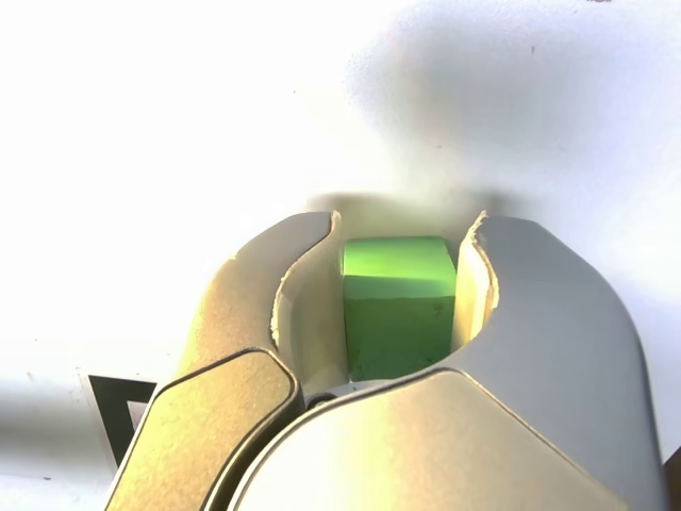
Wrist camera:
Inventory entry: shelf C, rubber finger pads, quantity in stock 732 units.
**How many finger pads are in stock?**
732 units

**camera-to-point at [567, 241] minus camera-to-green cube @ [397, 303], in mm?**
30 millimetres

**What's the distance from my viewpoint to the point at [446, 202], in mm?**
151 millimetres

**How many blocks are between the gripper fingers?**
There is one block between the fingers.

**Along the viewing direction, how far away is the point at [569, 191], in mm?**
144 millimetres

**What distance separates the point at [522, 33] from the camera, in mm?**
121 millimetres

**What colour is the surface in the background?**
Mostly white

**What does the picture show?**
A robot gripper's two fingers are on either side of a green block above a bright white surface.

